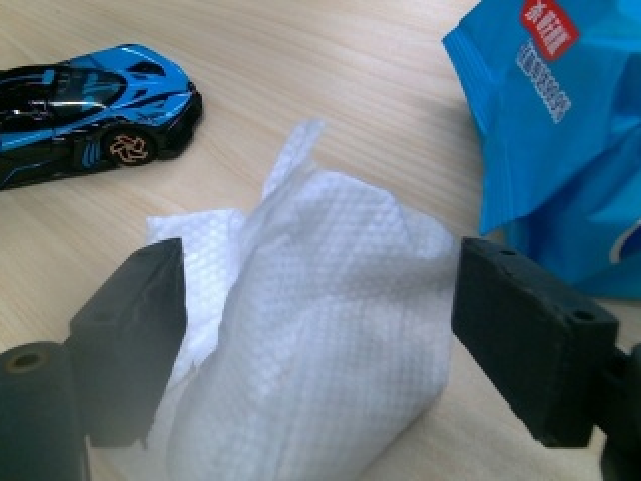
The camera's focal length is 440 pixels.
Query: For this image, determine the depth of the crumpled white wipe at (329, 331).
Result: Roughly 0.136 m
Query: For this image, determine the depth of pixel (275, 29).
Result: Roughly 0.264 m
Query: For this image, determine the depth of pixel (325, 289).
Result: Roughly 0.148 m
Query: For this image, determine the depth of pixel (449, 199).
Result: Roughly 0.180 m
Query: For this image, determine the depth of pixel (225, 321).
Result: Roughly 0.123 m
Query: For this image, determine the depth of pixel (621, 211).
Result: Roughly 0.121 m
